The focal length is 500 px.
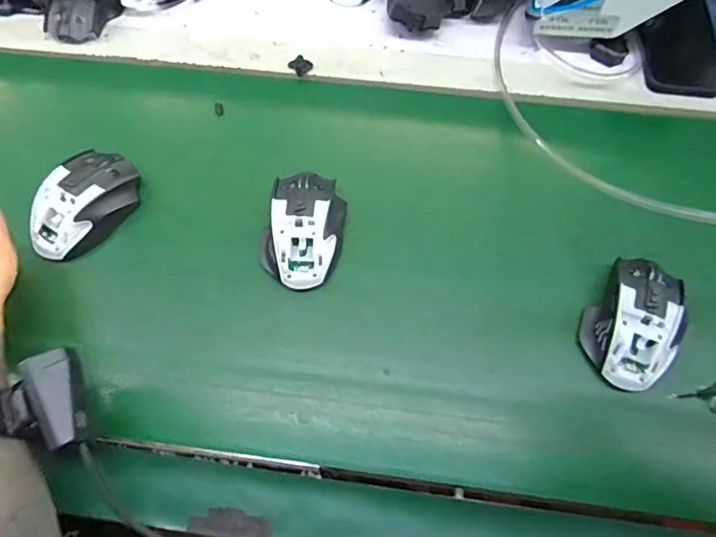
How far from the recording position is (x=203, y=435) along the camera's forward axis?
39.8 centimetres

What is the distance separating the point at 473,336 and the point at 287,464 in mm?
197

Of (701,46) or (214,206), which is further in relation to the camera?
(701,46)

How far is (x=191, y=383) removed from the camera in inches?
16.66

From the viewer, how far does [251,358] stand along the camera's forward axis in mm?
437

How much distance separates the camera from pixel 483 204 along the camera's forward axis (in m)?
0.51

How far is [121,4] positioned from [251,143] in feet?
0.86

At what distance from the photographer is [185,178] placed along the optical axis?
1.687 ft

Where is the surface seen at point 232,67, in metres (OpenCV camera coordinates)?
(-0.144, -0.230, 0.567)

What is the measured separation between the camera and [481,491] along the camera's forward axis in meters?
0.40

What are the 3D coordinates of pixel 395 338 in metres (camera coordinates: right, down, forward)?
(0.035, 0.064, 0.456)

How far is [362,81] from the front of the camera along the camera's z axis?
0.56 metres

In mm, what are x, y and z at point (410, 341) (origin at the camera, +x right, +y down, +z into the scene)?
(48, 67, 454)

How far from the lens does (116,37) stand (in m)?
0.59

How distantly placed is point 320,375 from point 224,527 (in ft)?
0.44

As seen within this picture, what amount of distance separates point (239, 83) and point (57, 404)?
0.38m

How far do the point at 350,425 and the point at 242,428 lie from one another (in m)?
0.09

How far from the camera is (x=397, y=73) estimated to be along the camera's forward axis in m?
0.56

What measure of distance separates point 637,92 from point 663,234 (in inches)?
7.07

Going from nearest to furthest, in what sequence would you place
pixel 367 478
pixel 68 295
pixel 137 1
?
pixel 367 478 < pixel 68 295 < pixel 137 1

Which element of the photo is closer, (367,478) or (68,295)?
(367,478)

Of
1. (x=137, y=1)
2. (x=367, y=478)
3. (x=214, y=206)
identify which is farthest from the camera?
(x=137, y=1)

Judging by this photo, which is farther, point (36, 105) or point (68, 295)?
point (36, 105)
